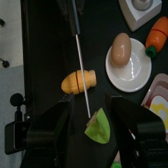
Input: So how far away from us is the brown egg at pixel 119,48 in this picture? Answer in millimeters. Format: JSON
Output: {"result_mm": 216}
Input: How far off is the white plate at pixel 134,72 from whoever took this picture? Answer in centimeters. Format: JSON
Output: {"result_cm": 23.7}
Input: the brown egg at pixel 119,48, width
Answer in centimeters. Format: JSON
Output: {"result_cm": 4.0}
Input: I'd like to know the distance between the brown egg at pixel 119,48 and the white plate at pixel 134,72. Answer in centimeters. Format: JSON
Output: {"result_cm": 5.9}
